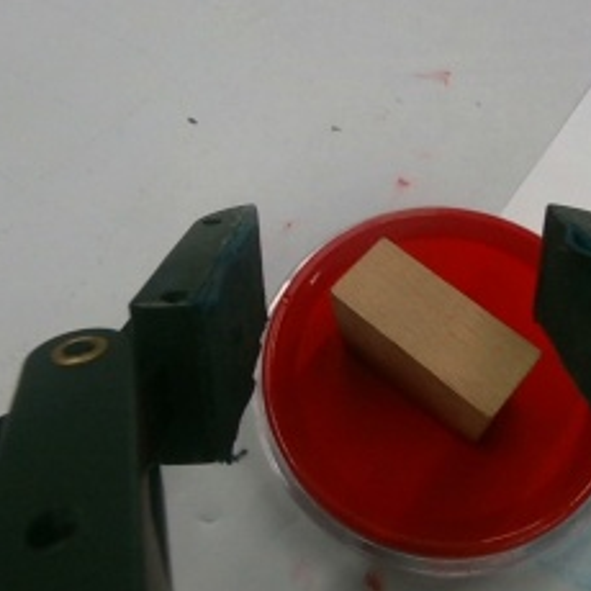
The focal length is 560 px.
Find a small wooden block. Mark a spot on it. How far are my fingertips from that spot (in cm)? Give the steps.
Where the fingertips would meet: pixel (397, 261), depth ≈ 10.8 cm
Small wooden block: pixel (435, 332), depth ≈ 9.5 cm
Ahead = object depth − fingertip depth = 9.5 − 10.8 = -1.3 cm
Right of the fingertips ≈ 0.6 cm
Down from the fingertips ≈ 1.3 cm
Total distance = √(ahead² + right² + down²) = √((-1.3)² + 0.6² + 1.3²) = 1.9 cm
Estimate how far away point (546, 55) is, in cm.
17.8
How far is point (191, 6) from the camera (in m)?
0.192
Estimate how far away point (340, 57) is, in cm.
17.9
